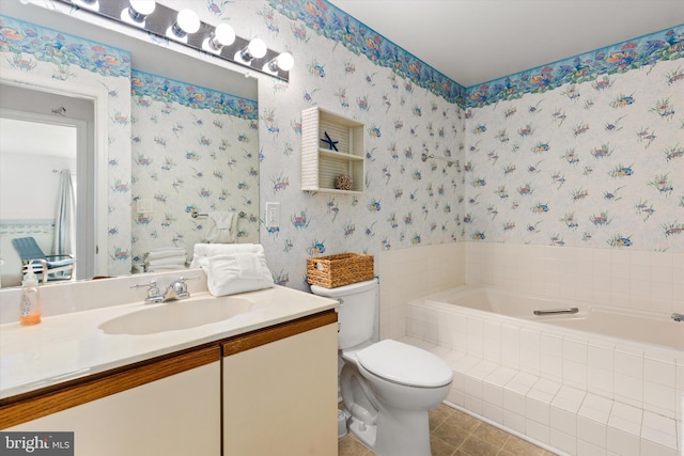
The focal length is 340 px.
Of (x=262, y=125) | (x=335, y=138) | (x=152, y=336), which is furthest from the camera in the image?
(x=335, y=138)

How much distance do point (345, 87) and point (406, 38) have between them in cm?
69

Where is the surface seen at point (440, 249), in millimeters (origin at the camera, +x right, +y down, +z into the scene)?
(893, 193, 3051)

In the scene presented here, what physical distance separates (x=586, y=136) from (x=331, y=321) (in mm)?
2605

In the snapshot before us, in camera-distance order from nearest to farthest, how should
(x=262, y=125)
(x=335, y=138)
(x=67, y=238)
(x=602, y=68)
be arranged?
(x=67, y=238), (x=262, y=125), (x=335, y=138), (x=602, y=68)

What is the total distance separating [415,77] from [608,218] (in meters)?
1.85

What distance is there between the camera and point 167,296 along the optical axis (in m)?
1.35

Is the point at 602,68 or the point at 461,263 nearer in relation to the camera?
the point at 602,68

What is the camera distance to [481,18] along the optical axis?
218cm

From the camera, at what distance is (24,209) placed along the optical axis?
1.11 meters

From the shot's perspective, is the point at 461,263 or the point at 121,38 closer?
the point at 121,38

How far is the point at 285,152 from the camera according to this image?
72.8 inches

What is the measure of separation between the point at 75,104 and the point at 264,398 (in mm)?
1231

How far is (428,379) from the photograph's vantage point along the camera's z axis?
4.93ft

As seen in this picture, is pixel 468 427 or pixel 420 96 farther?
pixel 420 96

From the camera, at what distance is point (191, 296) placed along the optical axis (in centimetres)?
145

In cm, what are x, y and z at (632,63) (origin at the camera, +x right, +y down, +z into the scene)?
(211, -120, 245)

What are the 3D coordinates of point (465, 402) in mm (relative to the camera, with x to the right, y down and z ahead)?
(755, 1066, 2066)

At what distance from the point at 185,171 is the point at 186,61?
1.62ft

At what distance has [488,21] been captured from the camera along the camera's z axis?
2223mm

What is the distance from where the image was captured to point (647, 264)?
2443 mm

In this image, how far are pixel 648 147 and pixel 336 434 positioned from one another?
283 cm

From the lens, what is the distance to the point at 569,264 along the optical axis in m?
2.77
